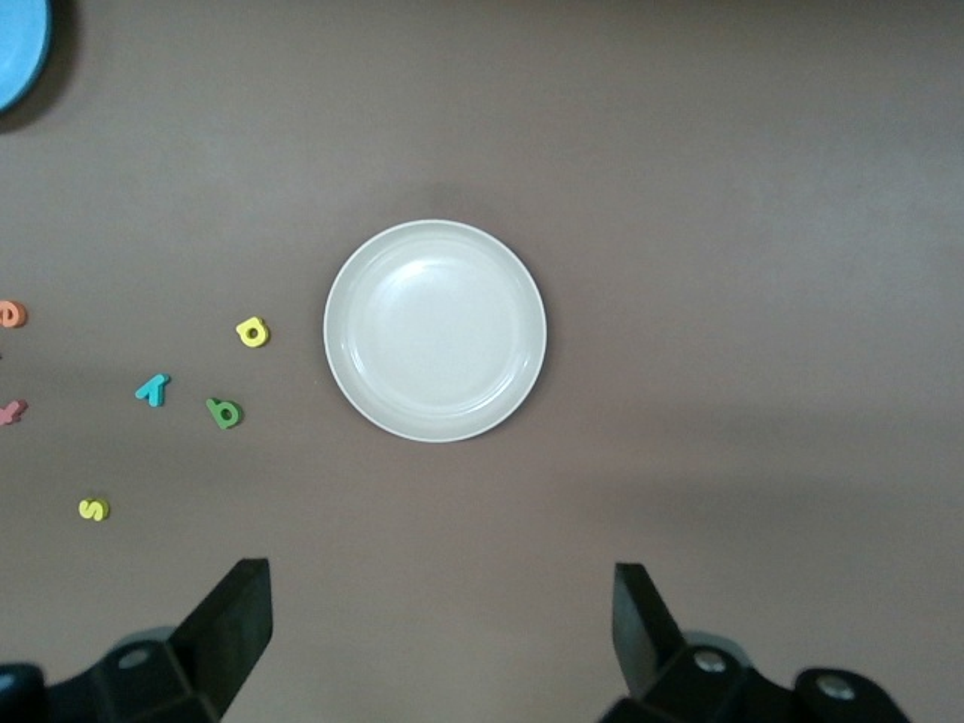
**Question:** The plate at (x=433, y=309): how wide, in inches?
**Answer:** The breadth of the plate at (x=433, y=309) is about 7.8 inches.

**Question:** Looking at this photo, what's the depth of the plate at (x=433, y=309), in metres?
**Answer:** The plate at (x=433, y=309) has a depth from the camera of 0.534 metres.

